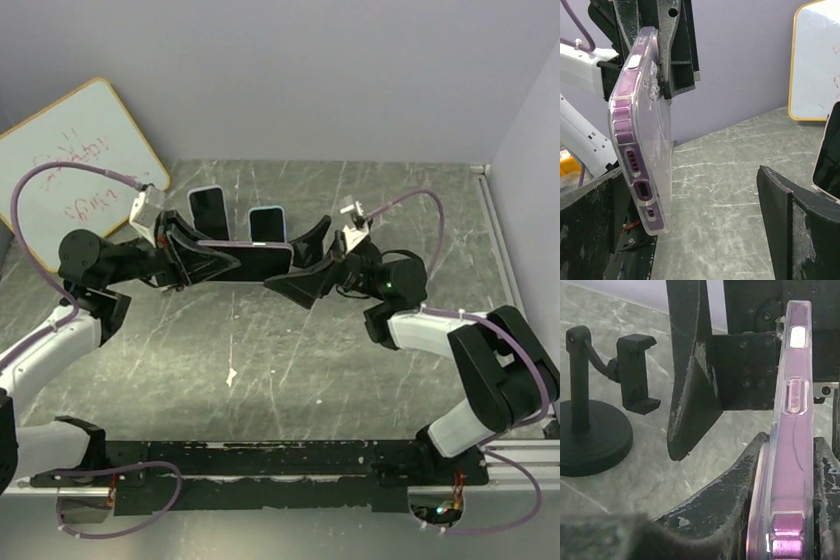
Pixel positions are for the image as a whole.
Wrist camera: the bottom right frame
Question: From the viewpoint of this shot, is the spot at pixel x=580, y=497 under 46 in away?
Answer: Yes

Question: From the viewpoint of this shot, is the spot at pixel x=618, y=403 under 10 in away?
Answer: No

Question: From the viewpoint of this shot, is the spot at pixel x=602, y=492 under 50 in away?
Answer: Yes

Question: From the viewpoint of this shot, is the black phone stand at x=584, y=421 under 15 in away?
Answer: No

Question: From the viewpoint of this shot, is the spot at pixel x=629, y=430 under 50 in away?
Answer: Yes

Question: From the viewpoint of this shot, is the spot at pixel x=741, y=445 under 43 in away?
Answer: Yes

